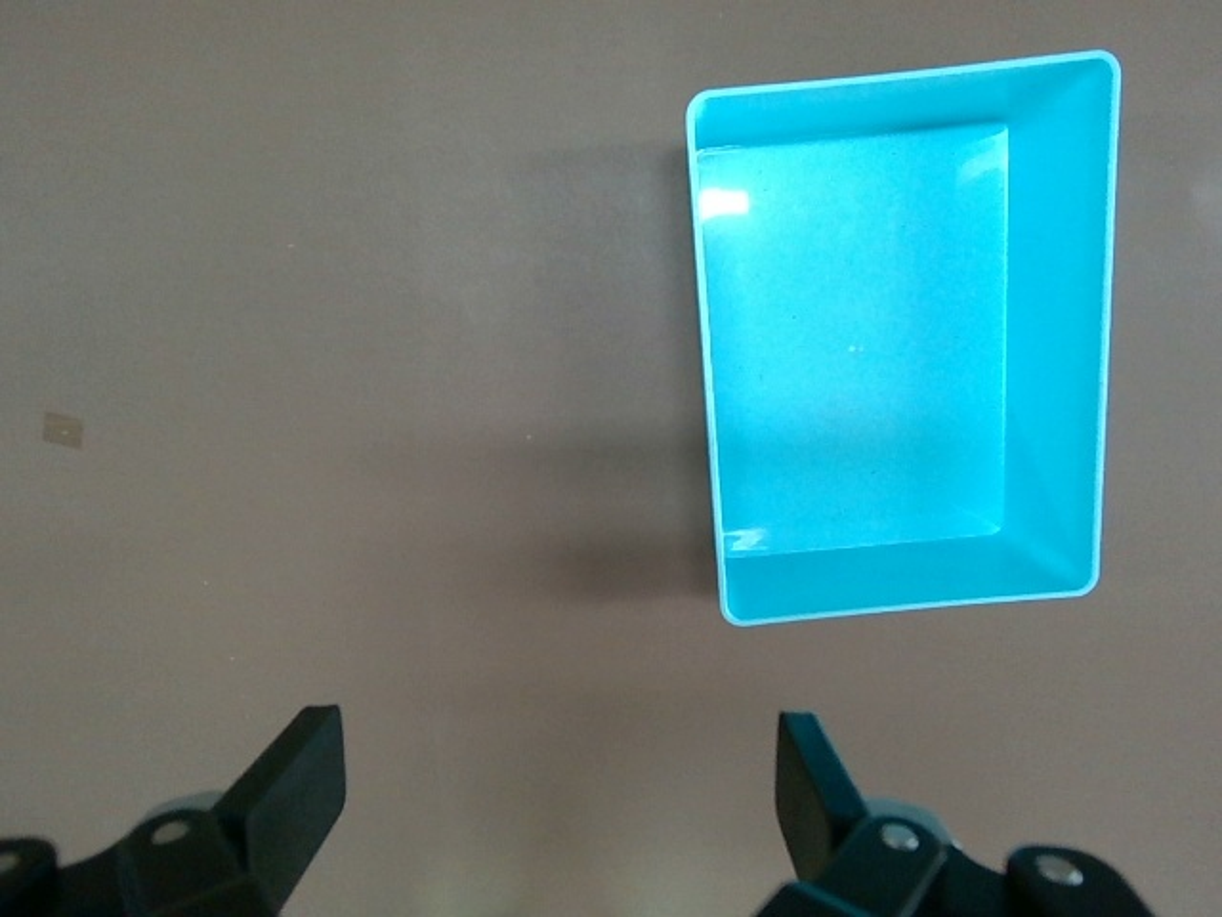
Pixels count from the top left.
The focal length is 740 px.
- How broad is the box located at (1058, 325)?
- around 10 inches
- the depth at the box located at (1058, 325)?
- around 19 inches
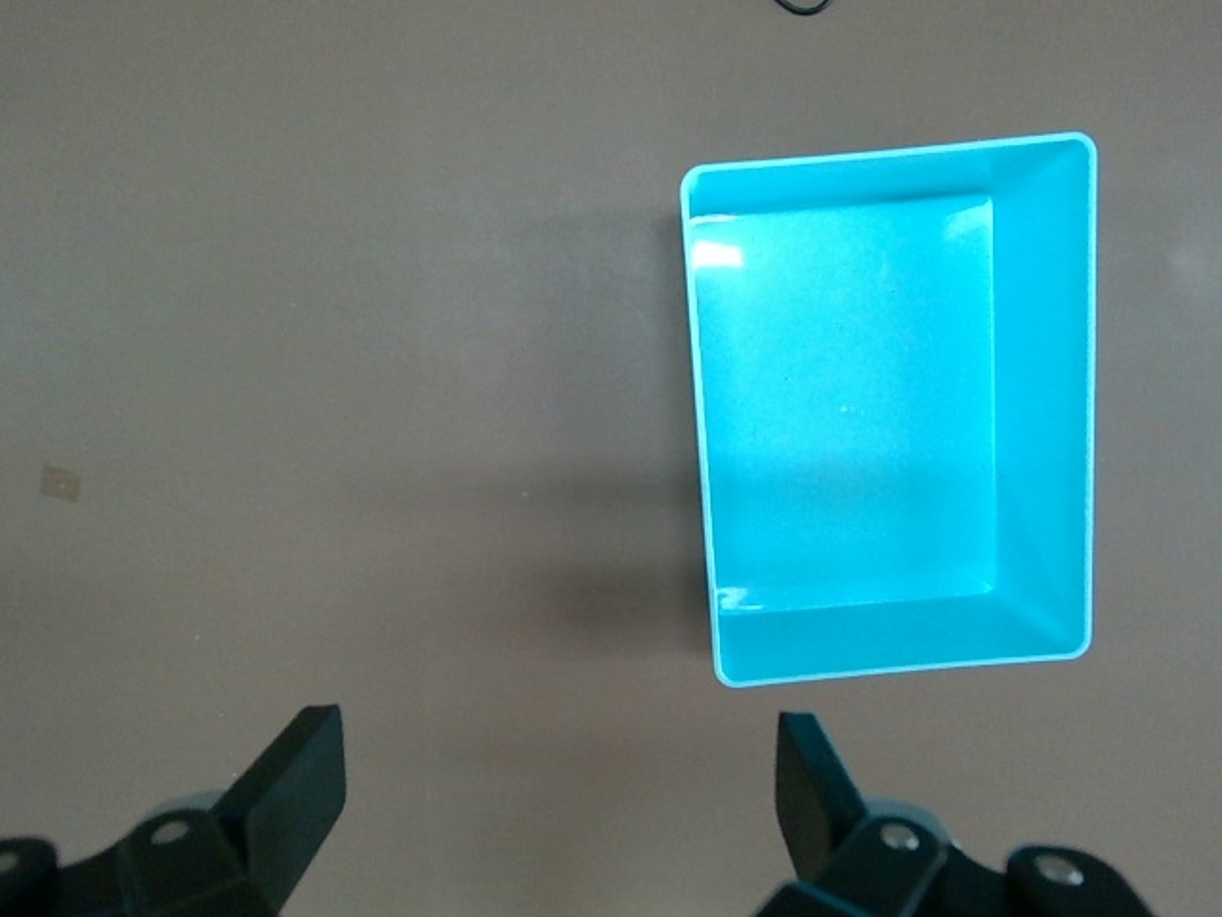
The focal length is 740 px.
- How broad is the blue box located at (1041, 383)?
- around 10 inches
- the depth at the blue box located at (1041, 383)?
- around 19 inches
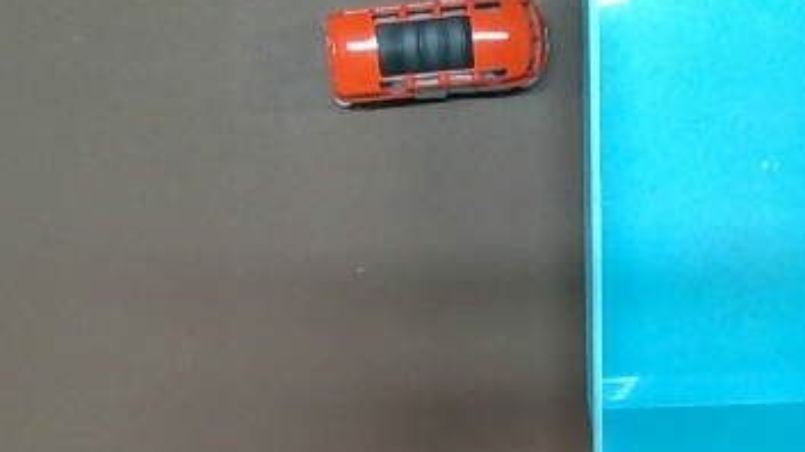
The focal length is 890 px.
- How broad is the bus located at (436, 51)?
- around 2 inches
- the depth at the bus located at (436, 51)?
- around 18 inches
